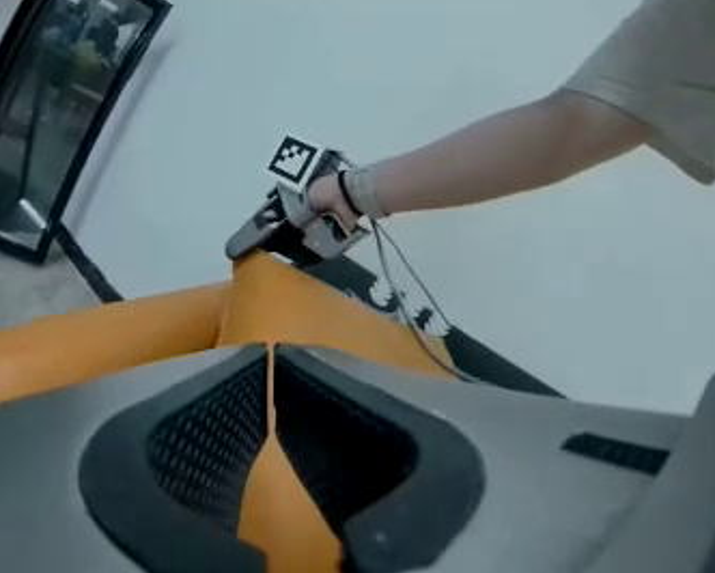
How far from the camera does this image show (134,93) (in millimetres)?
773

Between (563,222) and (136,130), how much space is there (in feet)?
3.97

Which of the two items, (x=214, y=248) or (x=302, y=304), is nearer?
(x=302, y=304)

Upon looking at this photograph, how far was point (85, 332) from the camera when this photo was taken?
0.24 m

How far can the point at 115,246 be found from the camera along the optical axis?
87.1cm

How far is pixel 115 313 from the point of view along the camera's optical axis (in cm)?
29.0

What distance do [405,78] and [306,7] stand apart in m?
0.36

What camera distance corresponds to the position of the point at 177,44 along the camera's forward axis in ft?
2.38

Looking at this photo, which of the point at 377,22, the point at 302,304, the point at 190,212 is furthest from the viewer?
the point at 190,212

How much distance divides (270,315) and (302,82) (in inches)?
26.00

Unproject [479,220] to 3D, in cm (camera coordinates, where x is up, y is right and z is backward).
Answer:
(13.0, 26.4, -69.8)

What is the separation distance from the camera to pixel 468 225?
2.304 ft

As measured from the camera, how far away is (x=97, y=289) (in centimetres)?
91.6

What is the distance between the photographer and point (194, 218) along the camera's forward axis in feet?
2.65

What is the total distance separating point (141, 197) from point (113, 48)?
480 millimetres

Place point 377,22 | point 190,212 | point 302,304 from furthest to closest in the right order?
point 190,212, point 377,22, point 302,304

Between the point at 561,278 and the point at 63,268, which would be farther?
the point at 63,268

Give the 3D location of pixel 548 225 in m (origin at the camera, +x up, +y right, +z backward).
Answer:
(0.110, 0.412, -0.679)

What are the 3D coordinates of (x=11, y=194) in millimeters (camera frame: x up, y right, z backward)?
(212, -1069, -631)

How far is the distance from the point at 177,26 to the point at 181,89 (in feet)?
0.84

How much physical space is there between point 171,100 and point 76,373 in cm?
90.8

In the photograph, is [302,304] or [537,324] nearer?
[302,304]

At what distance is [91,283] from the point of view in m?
0.92
